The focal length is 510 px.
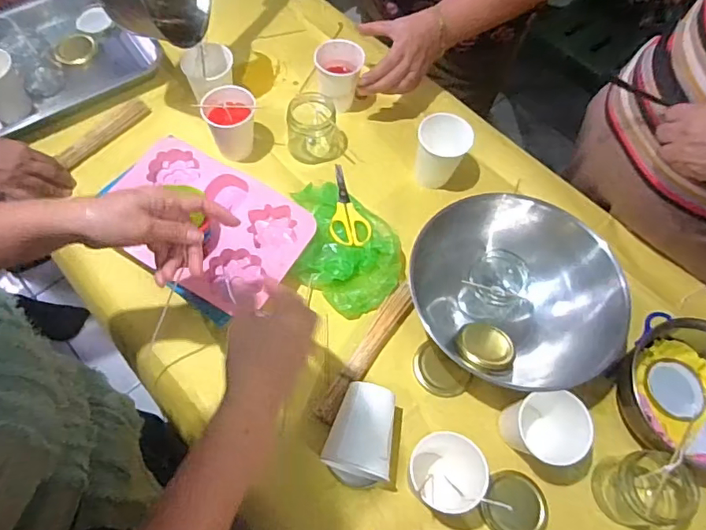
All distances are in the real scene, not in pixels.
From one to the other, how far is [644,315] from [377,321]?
0.340 meters

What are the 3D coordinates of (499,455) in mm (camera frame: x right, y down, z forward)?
(164, 216, 594)

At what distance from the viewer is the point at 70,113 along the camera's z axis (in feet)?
2.343

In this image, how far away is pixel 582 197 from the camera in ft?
2.421

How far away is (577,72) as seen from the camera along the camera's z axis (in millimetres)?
1303

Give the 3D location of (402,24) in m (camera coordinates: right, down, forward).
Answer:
(0.067, -0.332, 0.712)

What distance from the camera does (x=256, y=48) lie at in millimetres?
824

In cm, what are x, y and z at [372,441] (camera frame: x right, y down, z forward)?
(1.9, 18.3, 53.4)

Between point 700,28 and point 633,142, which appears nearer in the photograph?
point 700,28

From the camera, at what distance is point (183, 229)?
1.513ft

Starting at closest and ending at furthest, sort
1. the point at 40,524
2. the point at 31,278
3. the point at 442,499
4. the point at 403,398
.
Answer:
the point at 40,524 < the point at 442,499 < the point at 403,398 < the point at 31,278

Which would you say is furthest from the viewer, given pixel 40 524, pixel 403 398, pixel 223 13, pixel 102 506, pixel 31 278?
pixel 31 278

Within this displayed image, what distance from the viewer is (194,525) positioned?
0.338 metres

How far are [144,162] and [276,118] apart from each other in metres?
0.215

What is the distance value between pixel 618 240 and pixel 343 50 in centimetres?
46.3

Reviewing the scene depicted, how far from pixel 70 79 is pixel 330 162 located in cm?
43.2

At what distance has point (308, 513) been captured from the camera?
21.62 inches

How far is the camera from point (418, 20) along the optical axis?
27.61 inches

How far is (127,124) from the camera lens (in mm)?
735

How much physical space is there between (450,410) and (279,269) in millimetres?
262

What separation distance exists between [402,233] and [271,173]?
0.675 ft

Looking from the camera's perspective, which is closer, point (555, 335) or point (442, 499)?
point (442, 499)

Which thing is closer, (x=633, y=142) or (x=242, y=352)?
(x=242, y=352)
